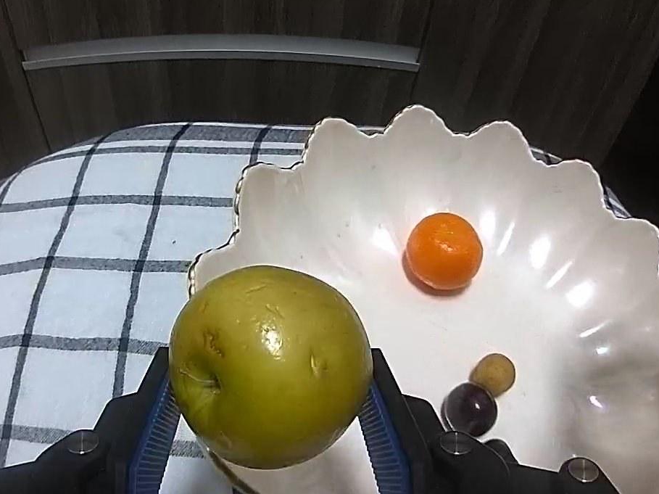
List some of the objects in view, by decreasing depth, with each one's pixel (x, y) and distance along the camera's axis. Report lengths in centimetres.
small brown longan: [495, 373]; 19.7 cm
dark purple grape: [469, 408]; 18.4 cm

